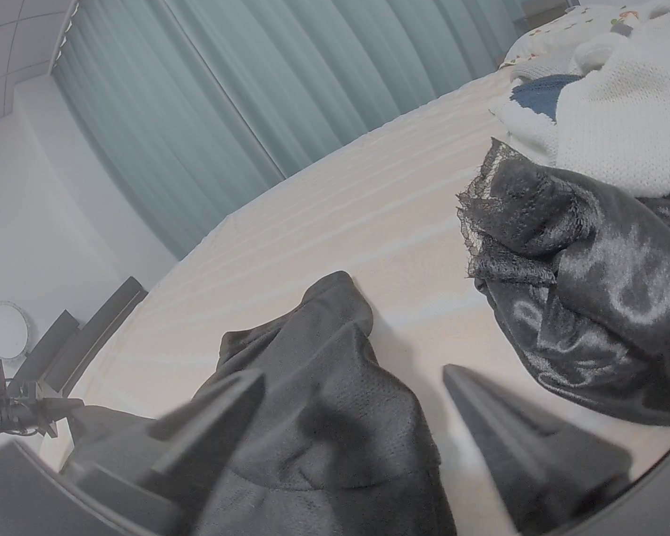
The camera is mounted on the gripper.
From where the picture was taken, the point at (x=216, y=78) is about 1.056 m away.
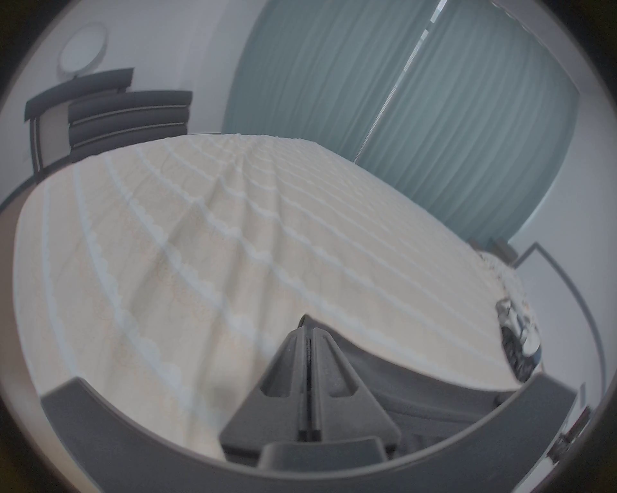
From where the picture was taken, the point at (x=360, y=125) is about 1.117 m away.
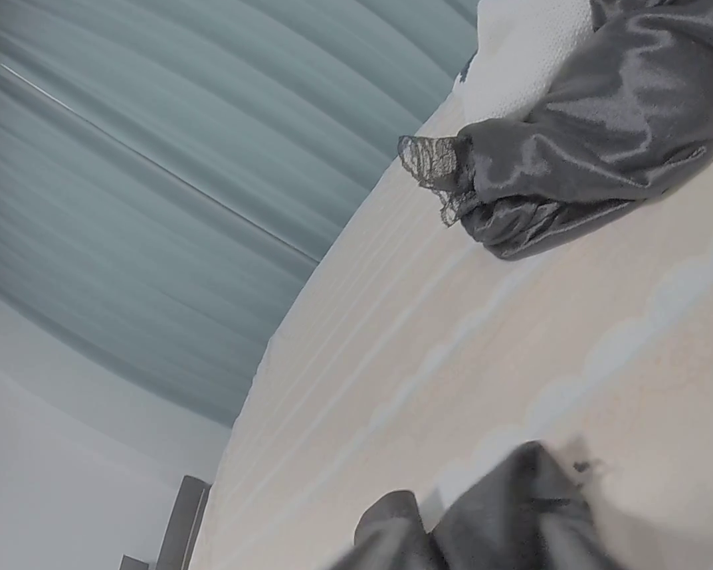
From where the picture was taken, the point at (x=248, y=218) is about 1.571 m away.
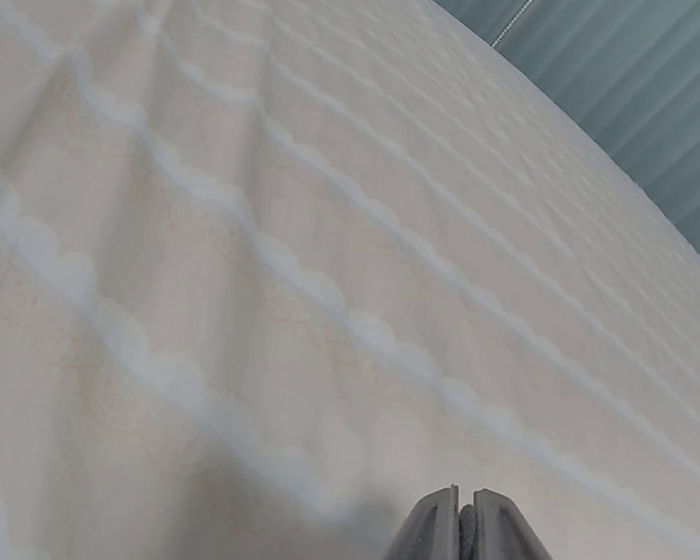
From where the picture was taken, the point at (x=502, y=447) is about 0.170 m away.
